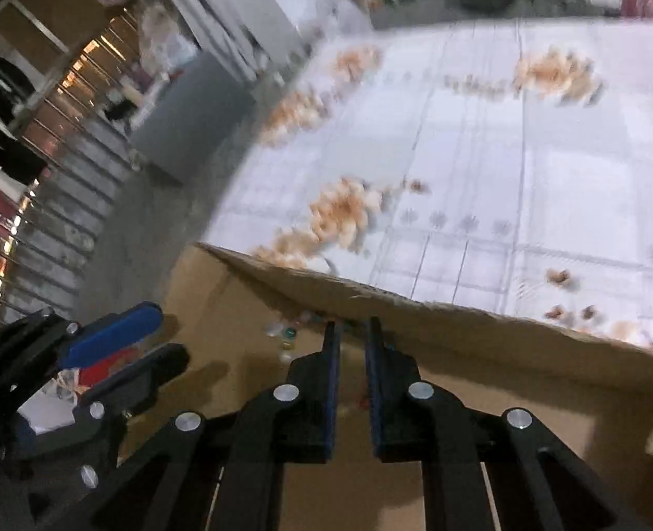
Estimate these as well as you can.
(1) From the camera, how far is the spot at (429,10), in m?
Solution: 1.147 metres.
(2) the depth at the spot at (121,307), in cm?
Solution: 137.1 centimetres.
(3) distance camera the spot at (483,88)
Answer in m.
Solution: 0.265 metres.
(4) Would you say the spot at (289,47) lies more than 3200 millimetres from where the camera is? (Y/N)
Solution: N.
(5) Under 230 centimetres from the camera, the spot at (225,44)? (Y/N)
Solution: Y.
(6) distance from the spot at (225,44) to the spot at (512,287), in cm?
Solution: 174.1 centimetres.
